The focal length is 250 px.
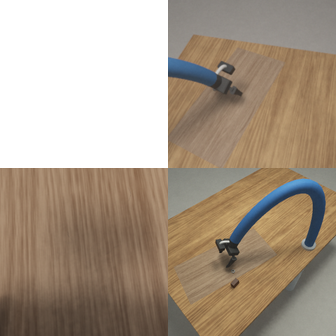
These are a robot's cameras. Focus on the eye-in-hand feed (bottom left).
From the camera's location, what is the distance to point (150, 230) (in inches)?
6.48

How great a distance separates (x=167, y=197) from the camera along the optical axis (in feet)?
0.558

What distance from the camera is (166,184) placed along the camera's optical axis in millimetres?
173

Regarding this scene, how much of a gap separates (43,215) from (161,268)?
87mm

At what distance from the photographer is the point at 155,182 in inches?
6.84

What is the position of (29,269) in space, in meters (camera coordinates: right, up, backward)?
(-0.034, -0.011, -0.164)

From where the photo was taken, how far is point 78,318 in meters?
0.153

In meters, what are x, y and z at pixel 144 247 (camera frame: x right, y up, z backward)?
(0.040, 0.003, -0.162)

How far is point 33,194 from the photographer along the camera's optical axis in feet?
0.582

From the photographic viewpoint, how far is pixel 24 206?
17.5 centimetres

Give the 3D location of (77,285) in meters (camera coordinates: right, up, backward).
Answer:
(-0.004, -0.021, -0.159)

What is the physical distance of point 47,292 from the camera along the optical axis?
15.9 cm

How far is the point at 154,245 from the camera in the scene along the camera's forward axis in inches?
6.37
